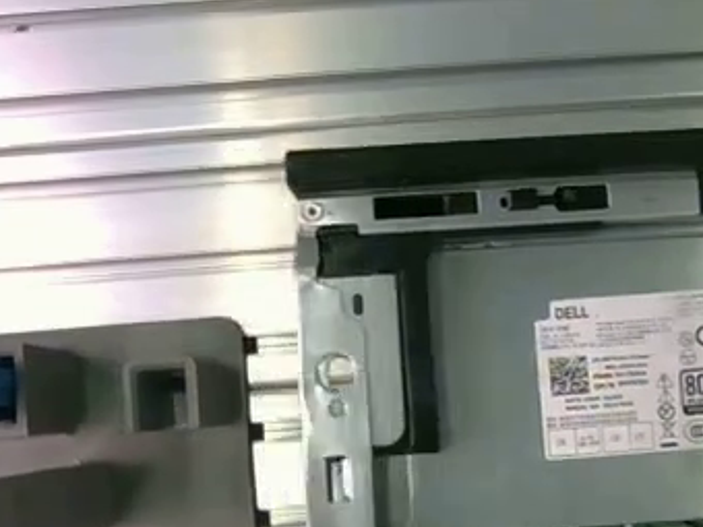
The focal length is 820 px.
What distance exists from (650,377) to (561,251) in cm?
4.1

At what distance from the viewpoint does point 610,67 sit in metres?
0.389

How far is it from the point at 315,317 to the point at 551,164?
0.234 ft

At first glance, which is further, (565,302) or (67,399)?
(67,399)

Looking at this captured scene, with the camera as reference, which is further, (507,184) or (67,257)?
(67,257)

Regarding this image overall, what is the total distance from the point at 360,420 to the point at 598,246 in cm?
7.8

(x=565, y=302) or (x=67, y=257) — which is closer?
(x=565, y=302)

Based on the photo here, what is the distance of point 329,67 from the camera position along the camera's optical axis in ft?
1.321

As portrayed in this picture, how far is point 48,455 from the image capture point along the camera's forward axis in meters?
0.378

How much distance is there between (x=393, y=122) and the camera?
39.5 cm

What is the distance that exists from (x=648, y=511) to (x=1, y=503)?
0.693 feet

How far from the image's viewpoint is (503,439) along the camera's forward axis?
212 millimetres

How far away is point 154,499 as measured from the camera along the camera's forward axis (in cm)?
37.1

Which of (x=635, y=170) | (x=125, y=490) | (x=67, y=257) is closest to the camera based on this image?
(x=635, y=170)

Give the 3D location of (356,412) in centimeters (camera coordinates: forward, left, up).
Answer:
(20.6, -0.1, -3.8)

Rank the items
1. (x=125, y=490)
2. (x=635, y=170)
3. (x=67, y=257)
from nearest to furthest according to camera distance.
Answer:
(x=635, y=170)
(x=125, y=490)
(x=67, y=257)

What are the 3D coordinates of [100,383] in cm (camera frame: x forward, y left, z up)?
(38.2, 11.2, -5.5)

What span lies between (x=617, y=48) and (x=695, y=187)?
204mm

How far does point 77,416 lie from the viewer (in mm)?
381

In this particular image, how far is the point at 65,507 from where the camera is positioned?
330mm

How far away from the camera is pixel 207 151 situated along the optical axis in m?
0.402

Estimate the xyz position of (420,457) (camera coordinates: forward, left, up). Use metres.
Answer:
(0.213, -0.018, -0.051)

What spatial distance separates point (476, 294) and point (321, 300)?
0.041 m
